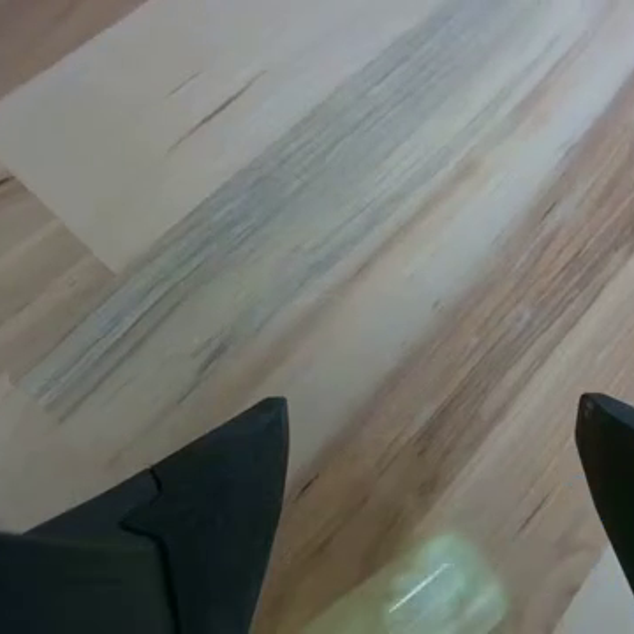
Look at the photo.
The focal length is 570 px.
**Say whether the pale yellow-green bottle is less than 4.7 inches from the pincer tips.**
Yes.

